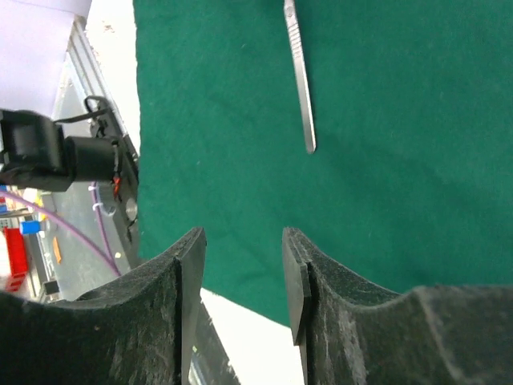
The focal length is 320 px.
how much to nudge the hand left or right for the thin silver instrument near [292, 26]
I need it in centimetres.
right: 3.5 centimetres
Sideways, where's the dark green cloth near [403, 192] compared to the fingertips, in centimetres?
right: 9.4 centimetres
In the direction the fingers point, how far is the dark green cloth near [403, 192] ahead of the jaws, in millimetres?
37 millimetres
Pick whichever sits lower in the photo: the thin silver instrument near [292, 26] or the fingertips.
the fingertips
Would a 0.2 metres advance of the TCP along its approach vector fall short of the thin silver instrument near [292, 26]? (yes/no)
no
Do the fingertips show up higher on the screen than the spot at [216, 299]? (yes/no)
yes
